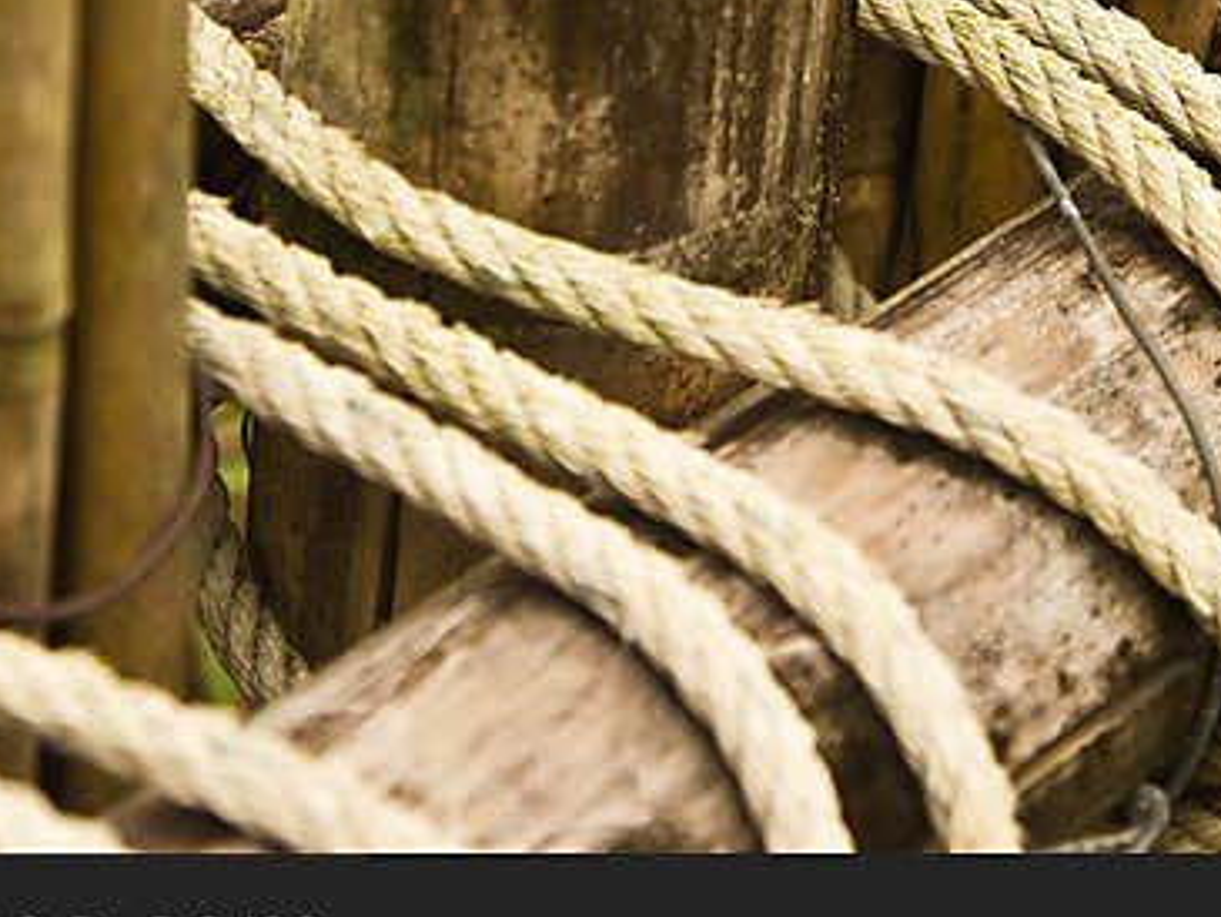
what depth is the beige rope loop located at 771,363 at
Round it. ~0.70 meters
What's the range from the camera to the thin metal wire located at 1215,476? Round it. ~0.71 meters
